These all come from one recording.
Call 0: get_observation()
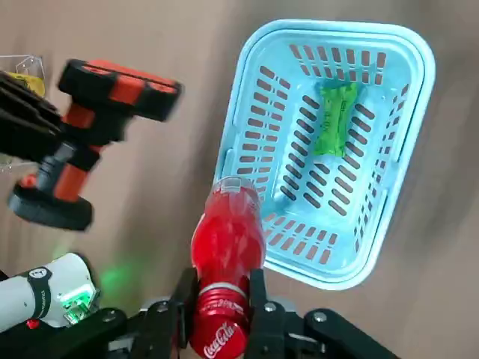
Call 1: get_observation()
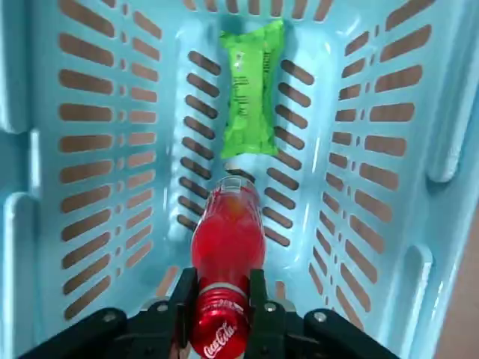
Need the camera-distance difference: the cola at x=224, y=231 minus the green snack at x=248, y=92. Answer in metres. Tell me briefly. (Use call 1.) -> -0.08 metres.
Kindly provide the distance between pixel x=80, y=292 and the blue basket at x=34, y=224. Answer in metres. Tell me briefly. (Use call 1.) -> ~0.07 metres
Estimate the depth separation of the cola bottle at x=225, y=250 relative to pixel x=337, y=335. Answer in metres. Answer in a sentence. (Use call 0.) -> The cola bottle at x=225, y=250 is 0.07 metres farther back.
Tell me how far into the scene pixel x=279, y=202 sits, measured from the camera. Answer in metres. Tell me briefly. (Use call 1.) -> Somewhere near 0.32 metres.
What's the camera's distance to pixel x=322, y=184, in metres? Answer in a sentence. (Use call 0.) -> The camera is 0.54 metres from pixel x=322, y=184.
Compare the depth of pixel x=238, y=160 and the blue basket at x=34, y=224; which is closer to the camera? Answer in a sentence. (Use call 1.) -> The blue basket at x=34, y=224 is closest.
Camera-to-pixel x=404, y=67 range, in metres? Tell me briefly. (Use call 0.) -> 0.34 metres from the camera.
